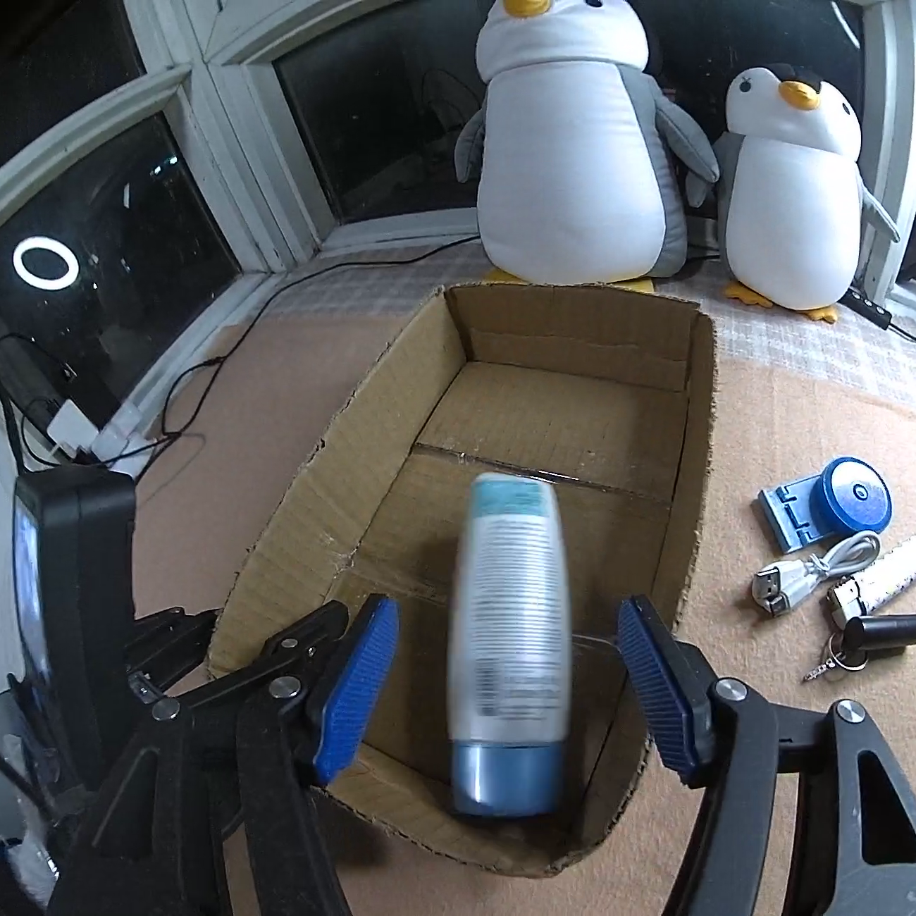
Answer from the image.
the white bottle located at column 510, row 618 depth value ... 0.161 m
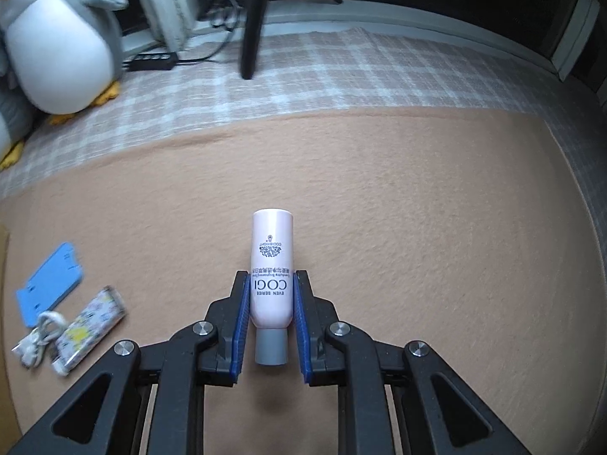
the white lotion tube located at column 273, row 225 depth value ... 0.115 m
